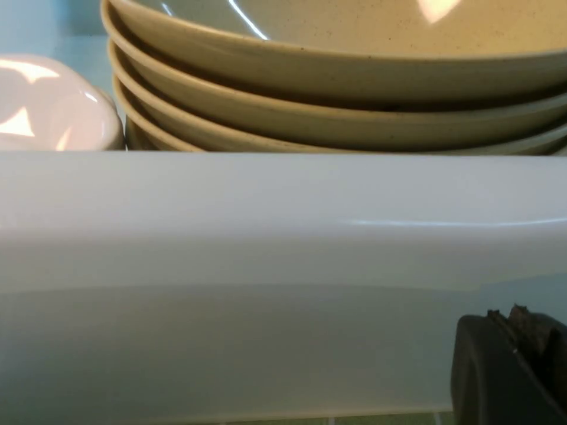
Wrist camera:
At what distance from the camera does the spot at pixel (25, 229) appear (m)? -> 0.128 metres
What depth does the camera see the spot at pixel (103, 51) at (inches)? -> 21.8 inches
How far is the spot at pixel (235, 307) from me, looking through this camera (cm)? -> 15.5 centimetres
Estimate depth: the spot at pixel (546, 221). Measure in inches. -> 5.6 inches
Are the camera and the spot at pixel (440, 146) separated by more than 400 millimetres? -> no
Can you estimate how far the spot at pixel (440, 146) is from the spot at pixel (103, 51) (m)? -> 0.462 metres
